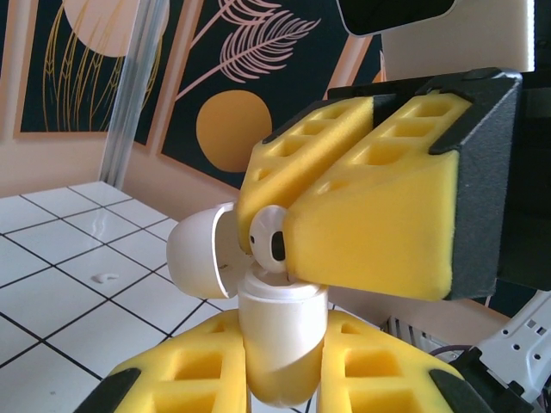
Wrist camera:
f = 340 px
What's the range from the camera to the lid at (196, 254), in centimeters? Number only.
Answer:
7.6
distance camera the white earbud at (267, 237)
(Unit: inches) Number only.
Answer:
3.0
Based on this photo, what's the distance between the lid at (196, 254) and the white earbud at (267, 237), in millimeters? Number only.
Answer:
16
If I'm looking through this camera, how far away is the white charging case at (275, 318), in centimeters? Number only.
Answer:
7.0
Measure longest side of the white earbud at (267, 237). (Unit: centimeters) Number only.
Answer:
1.5
